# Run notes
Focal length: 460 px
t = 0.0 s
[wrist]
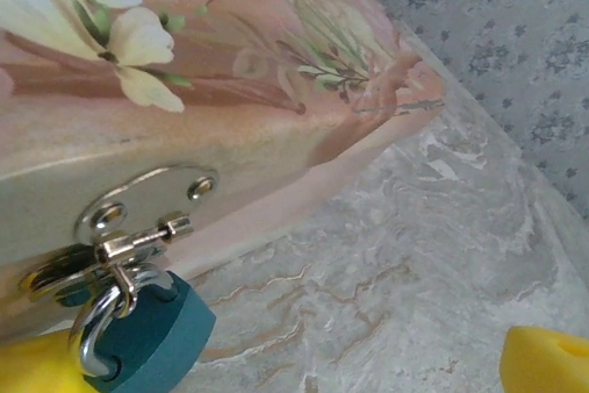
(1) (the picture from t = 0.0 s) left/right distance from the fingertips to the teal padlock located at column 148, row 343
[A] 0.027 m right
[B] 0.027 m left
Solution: B
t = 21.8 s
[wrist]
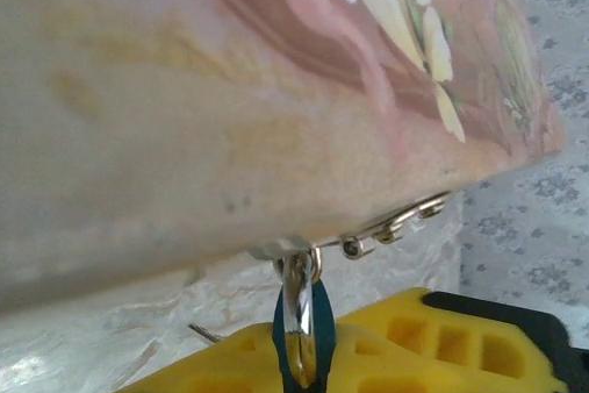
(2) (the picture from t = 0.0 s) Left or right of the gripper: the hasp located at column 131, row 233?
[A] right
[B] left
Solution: B
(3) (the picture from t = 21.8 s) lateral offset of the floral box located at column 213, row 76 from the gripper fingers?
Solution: 0.011 m left
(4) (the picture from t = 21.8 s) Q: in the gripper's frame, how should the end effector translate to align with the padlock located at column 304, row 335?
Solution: 0.001 m right; 0.016 m up
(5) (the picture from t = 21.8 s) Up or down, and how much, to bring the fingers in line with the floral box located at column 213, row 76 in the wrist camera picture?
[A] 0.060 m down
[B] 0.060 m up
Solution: B
